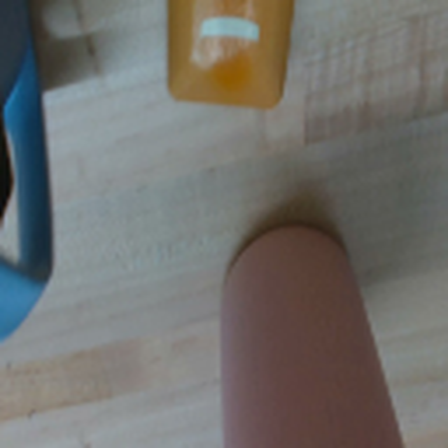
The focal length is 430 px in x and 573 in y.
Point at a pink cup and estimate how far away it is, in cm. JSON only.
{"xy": [313, 341], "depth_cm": 16.2}
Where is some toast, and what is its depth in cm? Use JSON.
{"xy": [229, 50], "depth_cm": 14.5}
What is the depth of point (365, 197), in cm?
20.4
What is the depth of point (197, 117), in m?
0.181
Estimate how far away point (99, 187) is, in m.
0.193
